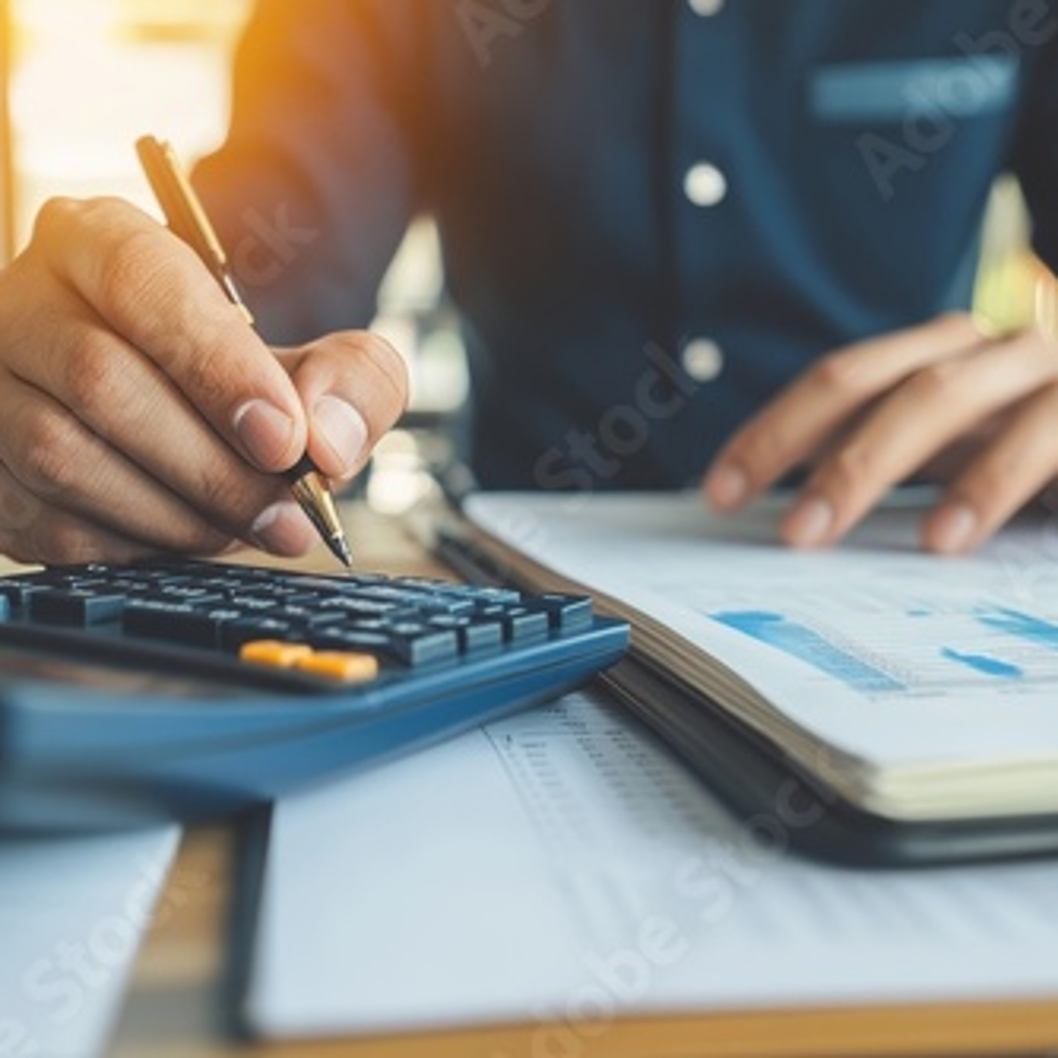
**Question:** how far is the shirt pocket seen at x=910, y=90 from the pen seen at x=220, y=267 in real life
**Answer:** Around 41.9 centimetres

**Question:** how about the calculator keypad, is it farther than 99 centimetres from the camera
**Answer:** No

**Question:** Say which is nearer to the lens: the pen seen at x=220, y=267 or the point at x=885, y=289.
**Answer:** The pen seen at x=220, y=267

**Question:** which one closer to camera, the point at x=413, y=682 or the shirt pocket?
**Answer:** The point at x=413, y=682

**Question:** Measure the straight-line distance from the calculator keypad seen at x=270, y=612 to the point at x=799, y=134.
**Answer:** Around 52.8 centimetres

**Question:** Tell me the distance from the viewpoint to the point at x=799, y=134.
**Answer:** Around 91.2 centimetres

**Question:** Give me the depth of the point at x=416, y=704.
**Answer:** Around 41.6 centimetres

